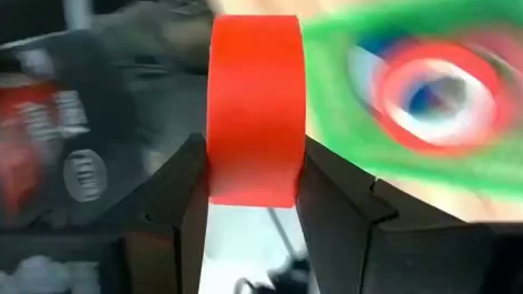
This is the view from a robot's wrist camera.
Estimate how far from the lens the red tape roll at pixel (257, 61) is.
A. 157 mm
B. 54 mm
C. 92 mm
C. 92 mm
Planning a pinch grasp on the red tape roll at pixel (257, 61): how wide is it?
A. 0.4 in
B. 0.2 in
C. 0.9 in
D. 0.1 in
C. 0.9 in
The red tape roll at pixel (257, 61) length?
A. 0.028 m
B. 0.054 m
B. 0.054 m
